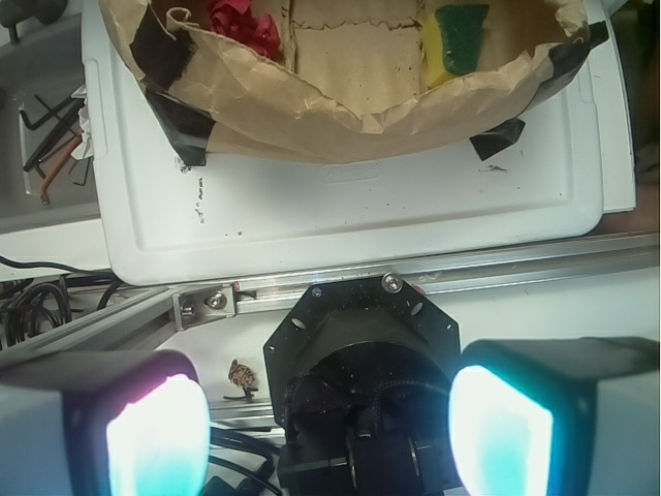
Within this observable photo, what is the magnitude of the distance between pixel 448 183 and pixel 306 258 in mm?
137

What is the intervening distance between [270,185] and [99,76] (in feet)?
0.639

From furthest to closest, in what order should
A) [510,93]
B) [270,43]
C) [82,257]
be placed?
[82,257] → [270,43] → [510,93]

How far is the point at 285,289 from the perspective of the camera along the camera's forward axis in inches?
11.87

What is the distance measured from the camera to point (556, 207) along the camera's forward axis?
0.282 m

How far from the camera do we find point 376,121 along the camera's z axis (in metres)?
0.157

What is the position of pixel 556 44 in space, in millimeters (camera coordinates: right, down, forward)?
(113, -97, 145)

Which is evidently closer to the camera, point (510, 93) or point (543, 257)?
point (510, 93)

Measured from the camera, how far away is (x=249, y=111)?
177 millimetres

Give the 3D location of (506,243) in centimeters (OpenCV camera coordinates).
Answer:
(16.4, -0.7, 28.5)

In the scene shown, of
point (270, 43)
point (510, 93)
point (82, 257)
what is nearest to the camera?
point (510, 93)

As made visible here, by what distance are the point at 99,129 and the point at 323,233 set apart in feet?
0.752

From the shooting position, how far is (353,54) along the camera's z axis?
28.1 cm

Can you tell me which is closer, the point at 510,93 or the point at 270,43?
the point at 510,93

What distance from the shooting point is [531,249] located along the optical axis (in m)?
0.287

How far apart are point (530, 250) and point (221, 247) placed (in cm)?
26.9

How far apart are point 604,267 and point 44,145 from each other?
64.3 centimetres

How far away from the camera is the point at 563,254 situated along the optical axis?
0.288 metres

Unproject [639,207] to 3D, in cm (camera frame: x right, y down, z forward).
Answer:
(29.9, -4.1, 28.3)

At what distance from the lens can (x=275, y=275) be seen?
30.1cm

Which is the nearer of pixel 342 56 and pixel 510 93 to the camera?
pixel 510 93

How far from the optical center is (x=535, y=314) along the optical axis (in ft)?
0.971

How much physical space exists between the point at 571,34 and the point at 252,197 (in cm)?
24.0
